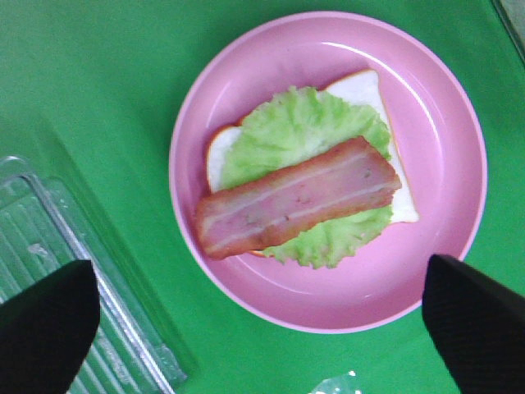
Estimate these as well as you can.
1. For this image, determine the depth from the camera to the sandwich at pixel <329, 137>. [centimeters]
Roughly 27 centimeters.
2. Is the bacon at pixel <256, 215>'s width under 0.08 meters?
Yes
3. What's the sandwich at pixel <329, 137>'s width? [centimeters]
Looks like 14 centimeters.
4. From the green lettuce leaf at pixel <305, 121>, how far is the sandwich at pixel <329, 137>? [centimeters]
Close to 2 centimeters.
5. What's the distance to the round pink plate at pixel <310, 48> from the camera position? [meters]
Maybe 0.27 meters.
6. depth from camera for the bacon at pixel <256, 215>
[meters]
It's about 0.26 meters away.
